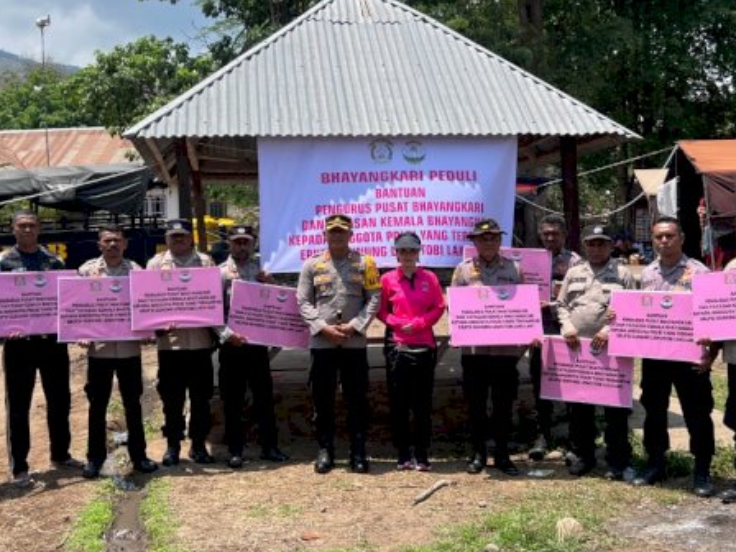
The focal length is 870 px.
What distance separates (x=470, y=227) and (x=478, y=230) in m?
1.29

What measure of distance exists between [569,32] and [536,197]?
15.5 feet

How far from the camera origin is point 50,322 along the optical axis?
6.55 m

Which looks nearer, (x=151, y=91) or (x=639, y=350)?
(x=639, y=350)

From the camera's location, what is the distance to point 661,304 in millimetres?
5981

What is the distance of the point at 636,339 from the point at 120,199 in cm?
1323

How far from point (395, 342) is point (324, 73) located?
3257 millimetres

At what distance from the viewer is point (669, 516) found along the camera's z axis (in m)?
5.56

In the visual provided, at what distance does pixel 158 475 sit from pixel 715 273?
4322mm

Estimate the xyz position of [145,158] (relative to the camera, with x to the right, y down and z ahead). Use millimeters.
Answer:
(-2536, -1338, 9814)

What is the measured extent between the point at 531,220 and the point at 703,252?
204 inches

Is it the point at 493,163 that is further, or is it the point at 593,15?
the point at 593,15

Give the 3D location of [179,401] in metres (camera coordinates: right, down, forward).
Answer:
(-1.50, 1.00, 6.93)

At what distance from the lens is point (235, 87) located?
27.1ft

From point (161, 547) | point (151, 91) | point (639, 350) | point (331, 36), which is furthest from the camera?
point (151, 91)

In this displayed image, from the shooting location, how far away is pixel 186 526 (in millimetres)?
5504

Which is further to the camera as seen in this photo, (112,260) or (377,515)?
(112,260)

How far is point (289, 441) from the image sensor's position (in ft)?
25.7

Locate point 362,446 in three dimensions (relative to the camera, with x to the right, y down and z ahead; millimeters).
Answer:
(-47, 1328, 6827)

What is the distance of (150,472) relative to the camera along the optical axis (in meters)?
6.76

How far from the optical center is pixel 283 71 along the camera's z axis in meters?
8.55

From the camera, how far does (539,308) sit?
21.4 ft

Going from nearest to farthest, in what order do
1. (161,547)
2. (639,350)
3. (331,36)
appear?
(161,547), (639,350), (331,36)
